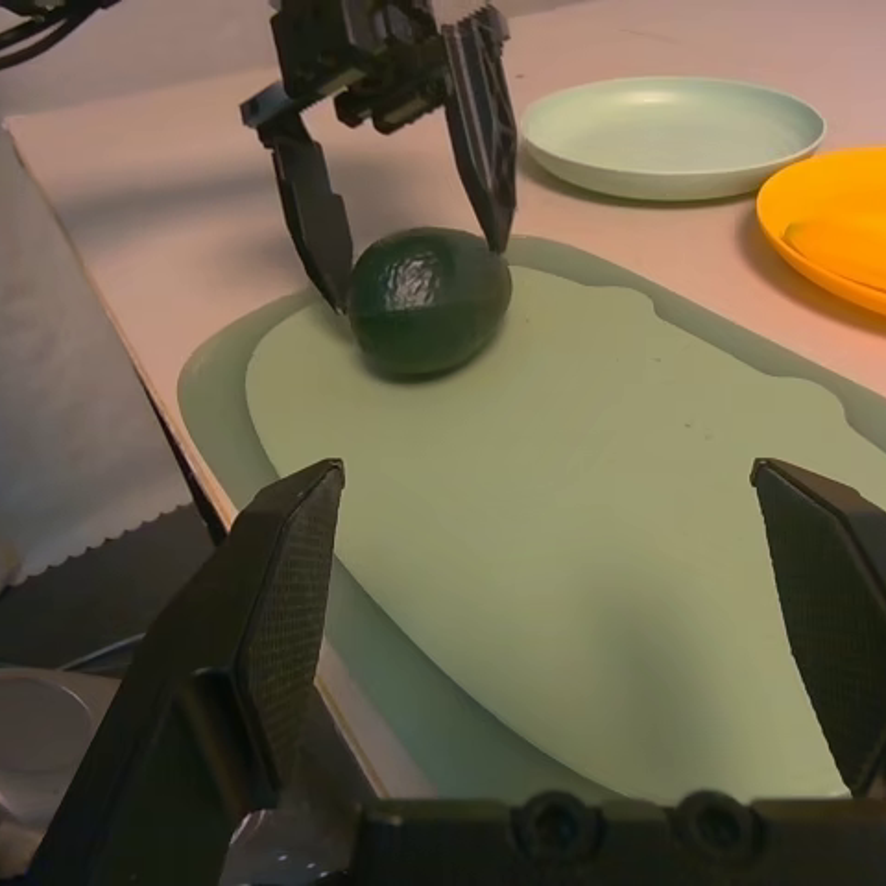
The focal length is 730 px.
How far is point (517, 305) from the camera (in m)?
0.350
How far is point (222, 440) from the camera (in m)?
0.291
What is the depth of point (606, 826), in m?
0.062
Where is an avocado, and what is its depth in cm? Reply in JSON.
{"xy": [429, 287], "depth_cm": 28.0}
